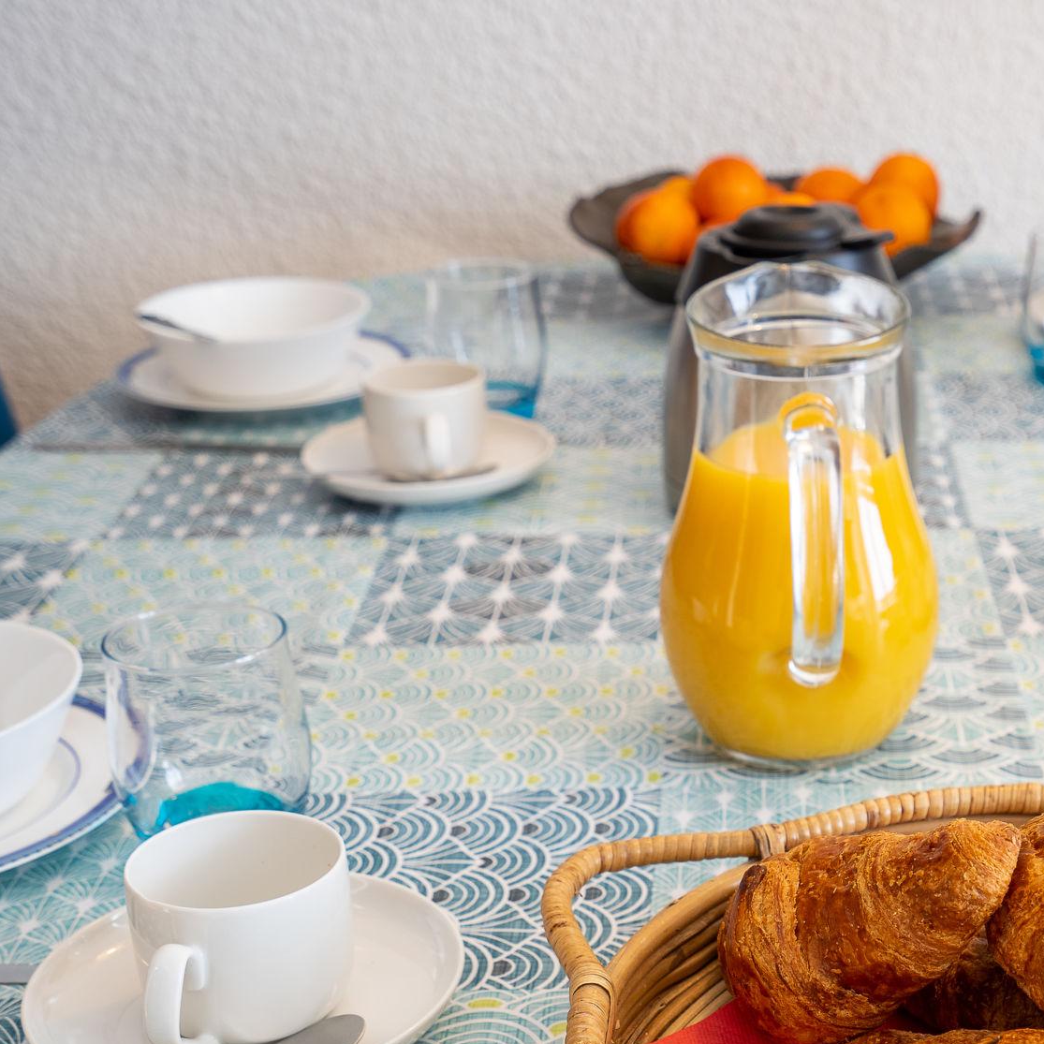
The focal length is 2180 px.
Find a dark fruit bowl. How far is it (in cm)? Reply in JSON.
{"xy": [667, 274], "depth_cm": 146.0}
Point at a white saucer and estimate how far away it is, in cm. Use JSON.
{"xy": [373, 990], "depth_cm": 78.3}
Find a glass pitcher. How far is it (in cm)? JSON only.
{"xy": [797, 521], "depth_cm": 82.2}
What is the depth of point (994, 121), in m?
1.987
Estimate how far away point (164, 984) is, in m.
0.704
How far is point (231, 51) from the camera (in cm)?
192.1
